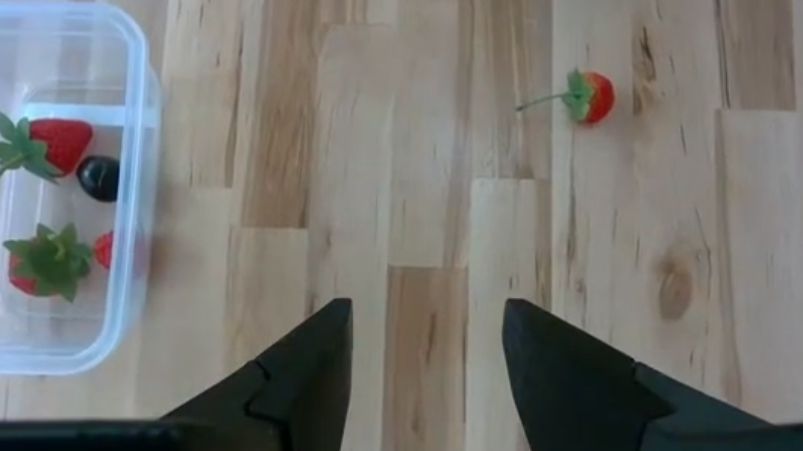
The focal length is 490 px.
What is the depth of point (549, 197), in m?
0.269
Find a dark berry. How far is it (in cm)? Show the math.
Pixel: (97, 177)
Endpoints: (97, 156), (97, 200)
Apparent size = 200 - 156 = 44 px
Real size ≈ 2.4 cm
Depth = focal length · real size / apparent size = 490 · 2.4 / 44 = 26.7 cm
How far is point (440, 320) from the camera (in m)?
0.261
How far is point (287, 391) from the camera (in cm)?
6.5
